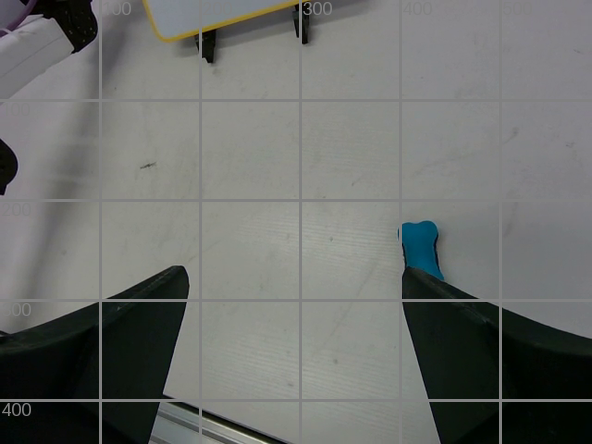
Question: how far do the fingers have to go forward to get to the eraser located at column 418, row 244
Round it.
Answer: Approx. 13 cm.

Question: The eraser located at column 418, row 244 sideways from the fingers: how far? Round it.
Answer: About 13 cm right.

